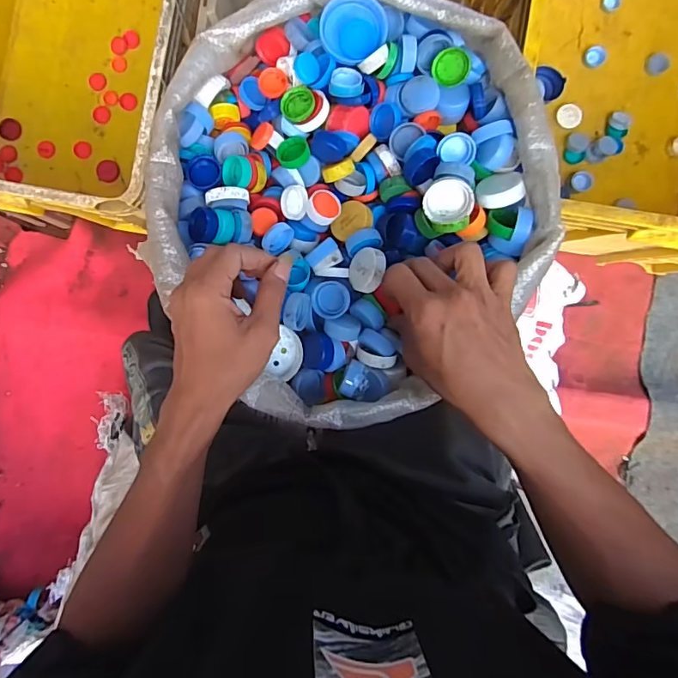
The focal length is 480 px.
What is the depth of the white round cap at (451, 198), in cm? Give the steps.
Opposite edges: (422, 201), (475, 201)
Actual size ≈ 4.5 cm
Size in the image = 475 - 422 = 53 px
Distance from the camera = focal length · actual size / size in the image = 480 · 4.5 / 53 = 40.8 cm
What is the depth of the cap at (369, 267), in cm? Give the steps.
Opposite edges: (366, 246), (366, 294)
Actual size ≈ 4.1 cm
Size in the image = 294 - 246 = 48 px
Distance from the camera = focal length · actual size / size in the image = 480 · 4.1 / 48 = 41.0 cm
